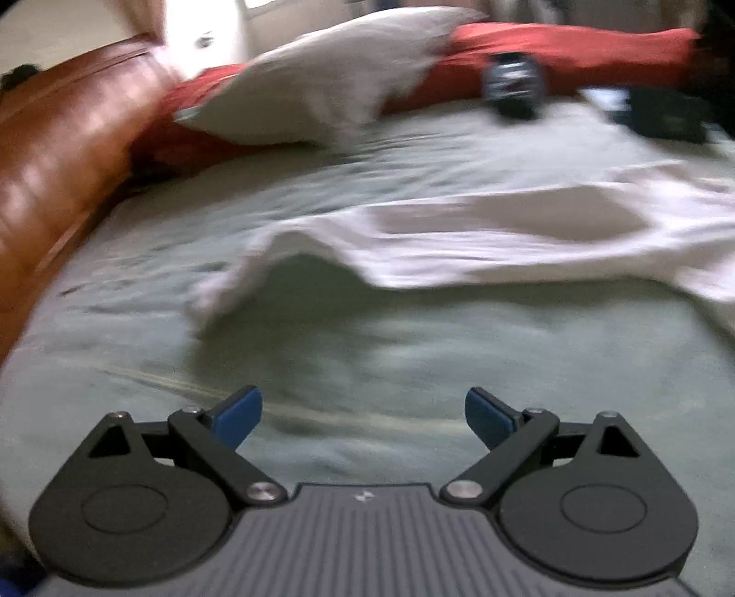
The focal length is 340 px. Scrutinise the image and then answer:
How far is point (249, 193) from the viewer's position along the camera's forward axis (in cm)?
46.1

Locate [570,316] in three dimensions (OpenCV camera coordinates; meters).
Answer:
(0.132, 0.005, 0.190)

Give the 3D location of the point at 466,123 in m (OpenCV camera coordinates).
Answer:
(0.164, -0.298, 0.474)

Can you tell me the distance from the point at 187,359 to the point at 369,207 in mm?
204

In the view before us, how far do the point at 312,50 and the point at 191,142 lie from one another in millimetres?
332

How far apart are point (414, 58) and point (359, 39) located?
11.5 centimetres

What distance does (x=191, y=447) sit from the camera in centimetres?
7.3

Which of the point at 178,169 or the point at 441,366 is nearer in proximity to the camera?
the point at 441,366

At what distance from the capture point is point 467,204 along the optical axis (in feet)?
0.91

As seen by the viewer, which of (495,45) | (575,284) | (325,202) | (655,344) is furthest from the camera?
(495,45)

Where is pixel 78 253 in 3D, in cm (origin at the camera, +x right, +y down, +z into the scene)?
(-69.0, -13.4, 60.3)

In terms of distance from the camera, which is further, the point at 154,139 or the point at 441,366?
the point at 154,139

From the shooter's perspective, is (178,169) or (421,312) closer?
(421,312)

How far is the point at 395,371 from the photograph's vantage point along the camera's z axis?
19.9 centimetres

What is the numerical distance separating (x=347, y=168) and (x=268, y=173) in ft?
0.48

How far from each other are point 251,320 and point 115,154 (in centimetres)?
97.0

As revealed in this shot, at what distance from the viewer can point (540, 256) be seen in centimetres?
22.6

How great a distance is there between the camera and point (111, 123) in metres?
0.73

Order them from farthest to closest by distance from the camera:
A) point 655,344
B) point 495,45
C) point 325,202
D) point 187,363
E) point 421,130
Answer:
1. point 495,45
2. point 421,130
3. point 325,202
4. point 187,363
5. point 655,344

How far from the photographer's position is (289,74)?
1.567 ft

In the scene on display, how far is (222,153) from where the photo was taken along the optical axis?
0.62m

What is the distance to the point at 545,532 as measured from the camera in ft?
0.14

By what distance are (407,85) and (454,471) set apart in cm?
63.2
